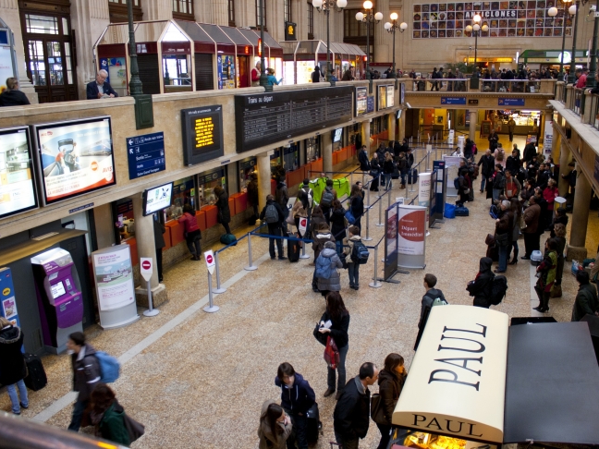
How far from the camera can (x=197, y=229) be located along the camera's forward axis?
1481 centimetres

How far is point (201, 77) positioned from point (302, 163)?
5510mm

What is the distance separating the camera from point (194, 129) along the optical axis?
13.0 metres

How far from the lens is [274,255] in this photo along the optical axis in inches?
591

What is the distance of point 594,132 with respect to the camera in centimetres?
1093

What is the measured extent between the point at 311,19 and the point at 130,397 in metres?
36.6

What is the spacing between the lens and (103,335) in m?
10.7

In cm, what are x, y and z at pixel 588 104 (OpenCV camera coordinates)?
(631, -261, 1251)

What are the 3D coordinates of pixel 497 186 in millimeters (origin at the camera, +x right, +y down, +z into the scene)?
(6456, -1249, 18696)

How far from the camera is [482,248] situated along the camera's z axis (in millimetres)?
15625

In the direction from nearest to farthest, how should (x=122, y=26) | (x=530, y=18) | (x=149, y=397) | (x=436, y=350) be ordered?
(x=436, y=350) < (x=149, y=397) < (x=122, y=26) < (x=530, y=18)

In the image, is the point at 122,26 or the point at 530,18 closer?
the point at 122,26

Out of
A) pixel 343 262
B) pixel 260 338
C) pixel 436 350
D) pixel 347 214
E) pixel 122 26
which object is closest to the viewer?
pixel 436 350

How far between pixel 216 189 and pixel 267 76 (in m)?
3.87

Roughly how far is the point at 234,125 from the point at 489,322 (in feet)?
33.8

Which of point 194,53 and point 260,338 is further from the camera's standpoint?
point 194,53

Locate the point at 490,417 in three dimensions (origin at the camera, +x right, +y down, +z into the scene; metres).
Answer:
(1.54, 1.56, 4.64)

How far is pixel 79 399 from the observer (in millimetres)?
6883

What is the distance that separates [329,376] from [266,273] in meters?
5.78

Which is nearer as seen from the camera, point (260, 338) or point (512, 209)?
point (260, 338)

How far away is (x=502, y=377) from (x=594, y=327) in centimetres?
316

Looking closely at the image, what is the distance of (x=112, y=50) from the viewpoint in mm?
18897

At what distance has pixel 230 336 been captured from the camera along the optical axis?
10.5 meters
